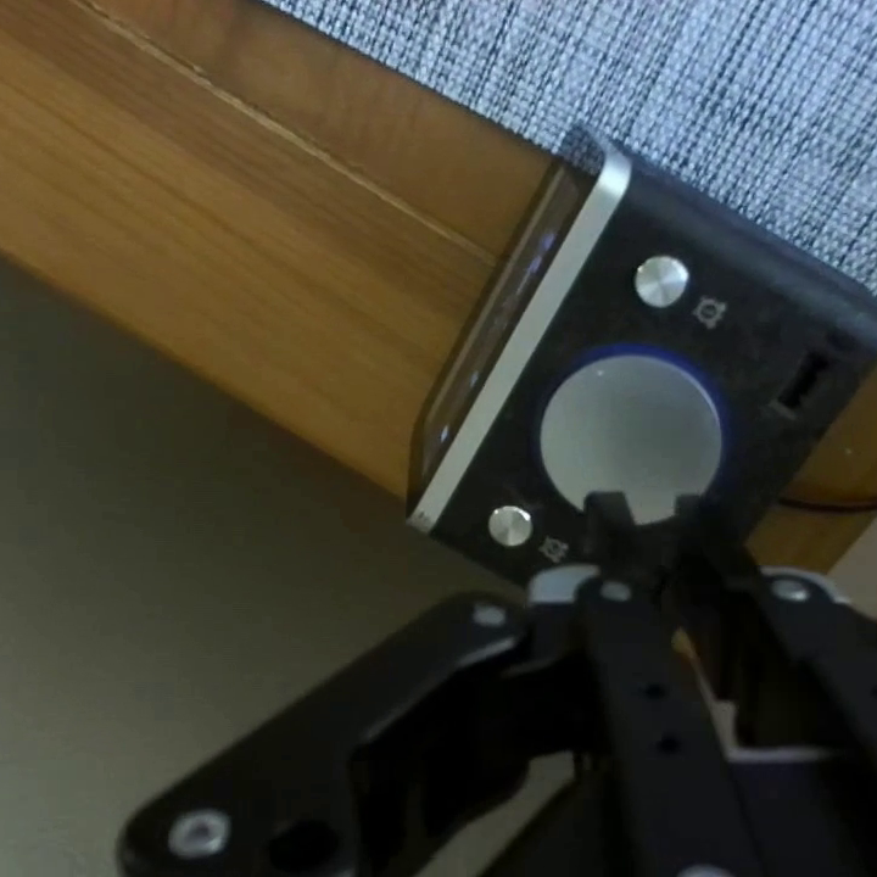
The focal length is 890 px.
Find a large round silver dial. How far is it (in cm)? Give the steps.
Location: (626, 428)
Opposite edges: (544, 414), (720, 456)
Size in the image = sqrt((720 - 544)**2 + (456 - 414)**2) = 181 px
Physical size ~ 3.7 cm
Distance from the camera = focal length * physical size / size in the image = 890 * 3.7 / 181 = 18.2 cm
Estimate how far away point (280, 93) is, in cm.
24.6
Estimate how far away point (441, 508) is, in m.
0.201
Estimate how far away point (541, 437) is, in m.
0.189
